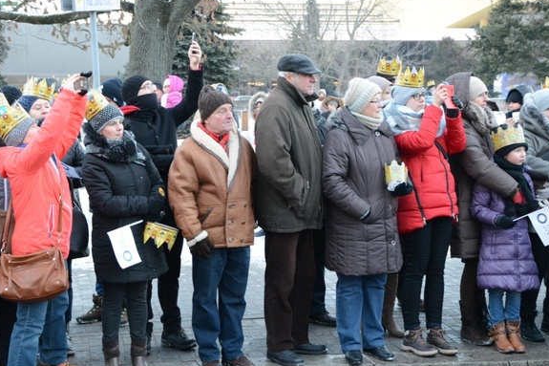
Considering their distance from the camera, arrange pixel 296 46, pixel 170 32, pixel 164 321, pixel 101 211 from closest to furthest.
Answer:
pixel 101 211 → pixel 164 321 → pixel 170 32 → pixel 296 46

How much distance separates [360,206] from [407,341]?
1296 mm

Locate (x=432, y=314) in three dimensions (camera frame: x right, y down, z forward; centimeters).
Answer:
(127, 106, 628)

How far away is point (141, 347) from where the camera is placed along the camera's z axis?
5586mm

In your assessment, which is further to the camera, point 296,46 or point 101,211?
point 296,46

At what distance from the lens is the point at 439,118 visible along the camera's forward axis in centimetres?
587

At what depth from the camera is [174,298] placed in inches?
248

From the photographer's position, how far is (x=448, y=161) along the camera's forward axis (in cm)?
638

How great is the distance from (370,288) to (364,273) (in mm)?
264

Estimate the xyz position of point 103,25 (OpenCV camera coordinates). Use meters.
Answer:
(-3.19, -2.94, 14.29)

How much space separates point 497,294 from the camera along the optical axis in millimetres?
6333

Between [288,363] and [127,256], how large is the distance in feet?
4.92

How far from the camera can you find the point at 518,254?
628 centimetres

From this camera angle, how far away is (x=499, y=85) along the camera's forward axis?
48.4 meters

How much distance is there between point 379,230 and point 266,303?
101 centimetres

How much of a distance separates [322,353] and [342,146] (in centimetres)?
165

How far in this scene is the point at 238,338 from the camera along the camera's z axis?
579 centimetres

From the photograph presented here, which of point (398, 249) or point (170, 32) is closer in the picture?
point (398, 249)

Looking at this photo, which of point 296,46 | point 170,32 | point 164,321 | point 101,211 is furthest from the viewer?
point 296,46

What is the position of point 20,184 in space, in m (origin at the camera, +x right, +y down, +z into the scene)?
(-1.58, 0.01, 4.74)

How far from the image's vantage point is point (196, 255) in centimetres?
552

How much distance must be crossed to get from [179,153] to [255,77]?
3956cm
